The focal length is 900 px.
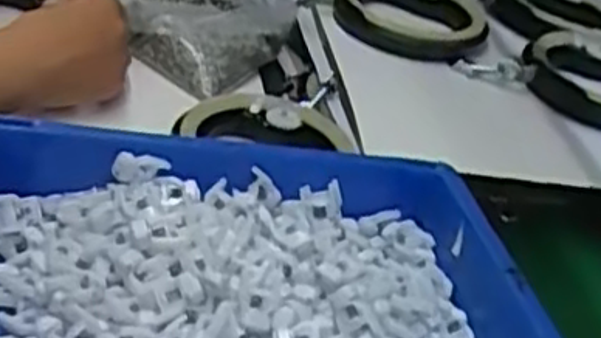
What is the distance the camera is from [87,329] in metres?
0.423

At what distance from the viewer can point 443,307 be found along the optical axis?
0.521m

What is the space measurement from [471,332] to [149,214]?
0.653ft

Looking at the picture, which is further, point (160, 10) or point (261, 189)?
point (160, 10)

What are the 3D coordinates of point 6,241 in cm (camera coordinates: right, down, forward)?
(-15.9, 3.9, 47.6)

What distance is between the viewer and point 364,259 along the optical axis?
52.7 cm

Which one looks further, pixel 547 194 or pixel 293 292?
pixel 547 194

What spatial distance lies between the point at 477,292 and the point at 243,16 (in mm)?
301

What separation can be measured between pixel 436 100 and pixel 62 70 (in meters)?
0.290

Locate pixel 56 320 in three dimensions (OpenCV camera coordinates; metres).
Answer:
(-0.120, 0.074, 0.432)

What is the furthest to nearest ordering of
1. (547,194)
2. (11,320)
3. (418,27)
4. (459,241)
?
(418,27)
(547,194)
(459,241)
(11,320)

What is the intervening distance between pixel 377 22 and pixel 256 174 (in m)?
0.265

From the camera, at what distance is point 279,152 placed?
0.540 m

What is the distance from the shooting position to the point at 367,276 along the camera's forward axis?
0.507 metres

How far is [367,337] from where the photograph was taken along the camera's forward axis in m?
0.472

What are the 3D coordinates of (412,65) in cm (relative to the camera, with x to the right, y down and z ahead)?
(8.8, -8.1, 73.4)

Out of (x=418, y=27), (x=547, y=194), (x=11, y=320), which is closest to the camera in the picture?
(x=11, y=320)

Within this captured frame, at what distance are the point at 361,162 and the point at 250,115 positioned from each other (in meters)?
0.108

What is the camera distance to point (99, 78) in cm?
61.6

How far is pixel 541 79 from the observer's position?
2.386 feet

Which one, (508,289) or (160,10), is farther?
(160,10)

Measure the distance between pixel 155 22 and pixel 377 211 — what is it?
0.240 m

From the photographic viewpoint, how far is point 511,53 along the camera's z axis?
0.758 meters
